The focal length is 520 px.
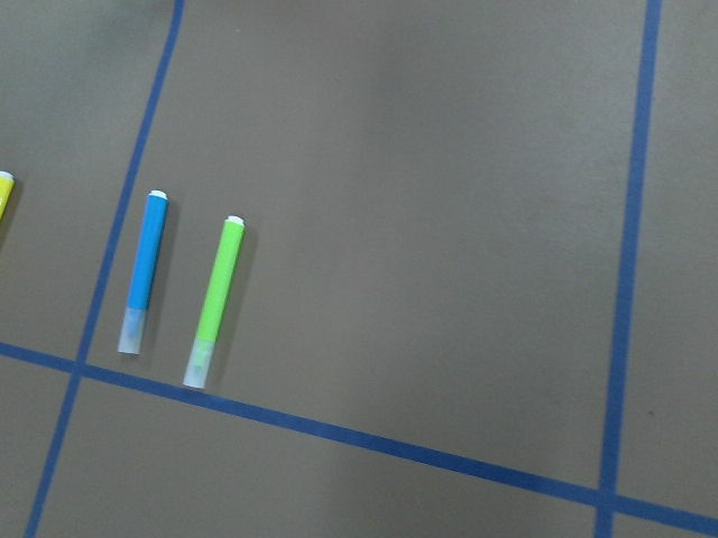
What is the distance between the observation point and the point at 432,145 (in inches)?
15.69

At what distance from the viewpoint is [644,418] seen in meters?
0.32

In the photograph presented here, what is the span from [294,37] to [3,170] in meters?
0.30

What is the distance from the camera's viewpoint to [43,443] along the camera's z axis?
1.340 ft

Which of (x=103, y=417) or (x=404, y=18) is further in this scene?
(x=404, y=18)

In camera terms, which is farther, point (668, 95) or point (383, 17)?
point (383, 17)

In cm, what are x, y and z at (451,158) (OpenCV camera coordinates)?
(7.0, -8.2, 39.2)

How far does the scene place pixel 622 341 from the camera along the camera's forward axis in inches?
13.25

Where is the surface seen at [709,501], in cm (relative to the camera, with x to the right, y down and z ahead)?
(20.8, 13.9, 30.5)

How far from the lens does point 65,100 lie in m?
0.49

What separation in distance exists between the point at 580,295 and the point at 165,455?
319 millimetres

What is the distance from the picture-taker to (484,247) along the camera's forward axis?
1.216 ft

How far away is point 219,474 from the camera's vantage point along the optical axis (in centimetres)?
37.2

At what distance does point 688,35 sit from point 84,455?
552 millimetres

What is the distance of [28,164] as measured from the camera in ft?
1.58

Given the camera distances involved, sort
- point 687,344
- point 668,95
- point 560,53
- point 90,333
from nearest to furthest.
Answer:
point 687,344, point 668,95, point 560,53, point 90,333

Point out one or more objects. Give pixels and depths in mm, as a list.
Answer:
- green marker (217, 296): 392 mm
- blue pen (143, 271): 411 mm

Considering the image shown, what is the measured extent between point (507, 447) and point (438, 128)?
237 millimetres
